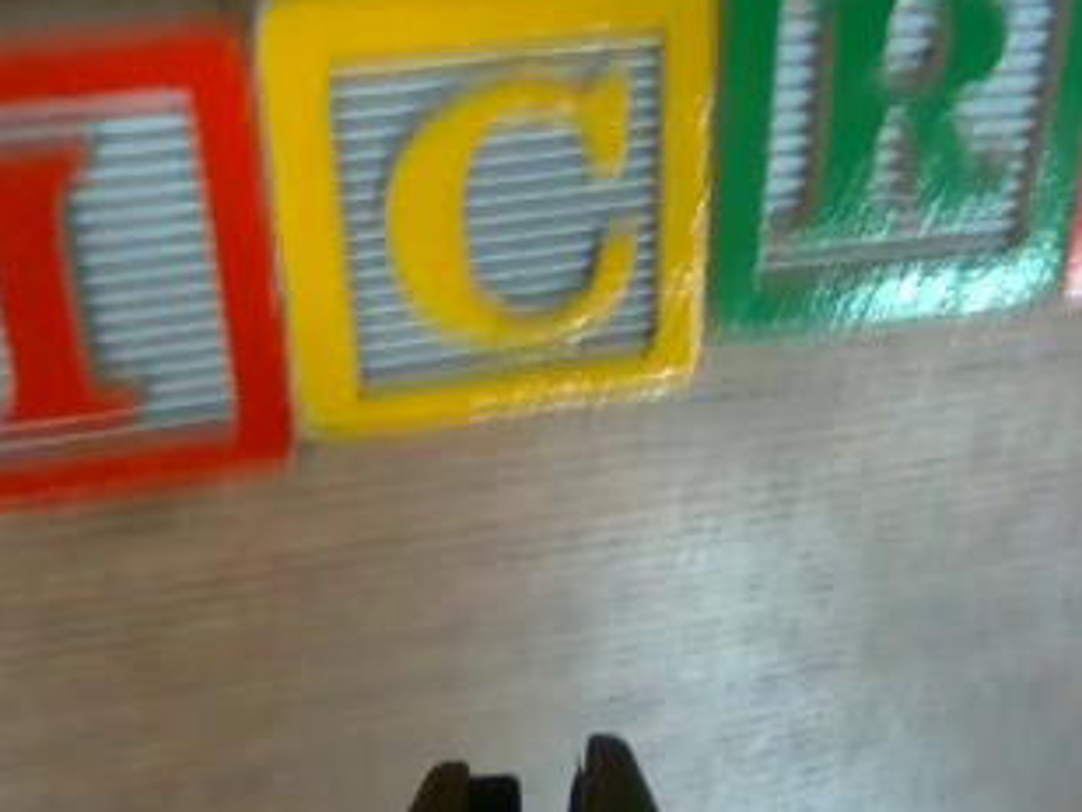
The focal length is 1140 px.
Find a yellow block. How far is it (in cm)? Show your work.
Pixel: (502, 15)
Opposite edges: (278, 208), (704, 181)
Apparent size = √((704 - 278)² + (208 - 181)²) = 427 px
Actual size ≈ 2.9 cm
Depth = focal length · actual size / apparent size = 1140 · 2.9 / 427 = 7.7 cm
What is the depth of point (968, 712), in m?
0.16
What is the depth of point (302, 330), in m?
0.08
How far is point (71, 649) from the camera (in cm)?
11.7
